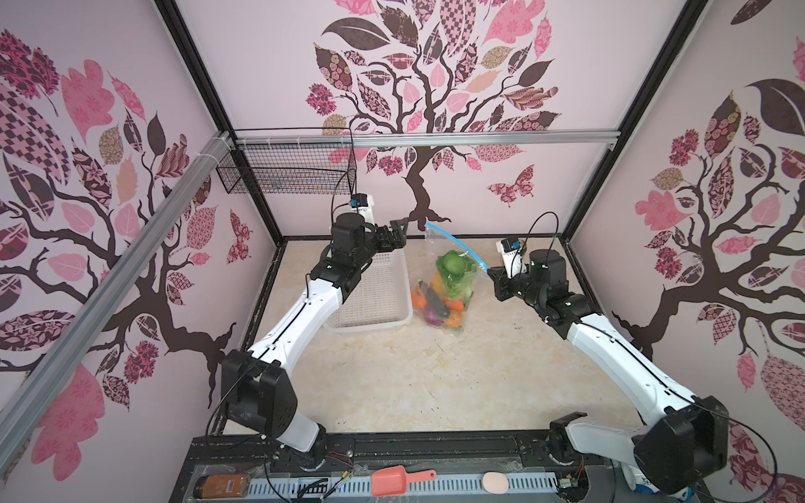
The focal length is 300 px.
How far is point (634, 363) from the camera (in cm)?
46.7
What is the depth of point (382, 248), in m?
0.726
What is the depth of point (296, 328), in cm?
48.7
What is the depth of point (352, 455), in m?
0.755
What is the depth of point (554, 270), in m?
0.588
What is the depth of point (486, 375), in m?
0.887
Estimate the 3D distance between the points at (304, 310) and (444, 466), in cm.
54.6
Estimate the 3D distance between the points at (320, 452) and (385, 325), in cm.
33.9
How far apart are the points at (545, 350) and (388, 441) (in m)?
0.527
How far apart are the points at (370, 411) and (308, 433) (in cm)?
23.1
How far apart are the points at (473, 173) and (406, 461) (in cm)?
90.0
